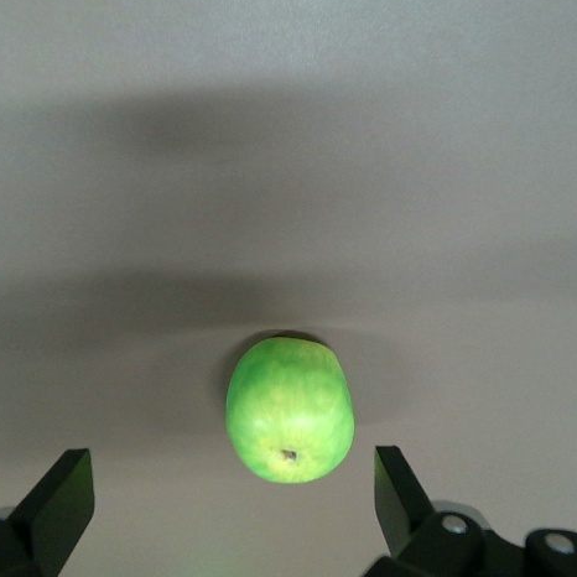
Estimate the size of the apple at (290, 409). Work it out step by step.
Physical size ~ 8.3 cm
Edge pixels: (290, 337), (290, 482)
Size in the image = 482 - 337 = 145 px
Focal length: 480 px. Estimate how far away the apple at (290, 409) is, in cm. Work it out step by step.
Depth = focal length * physical size / size in the image = 480 * 8.3 / 145 = 27.5 cm
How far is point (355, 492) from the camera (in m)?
0.37
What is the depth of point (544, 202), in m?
0.27
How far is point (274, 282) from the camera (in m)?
0.29
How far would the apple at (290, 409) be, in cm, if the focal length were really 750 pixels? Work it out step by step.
Depth = focal length * physical size / size in the image = 750 * 8.3 / 145 = 42.9 cm
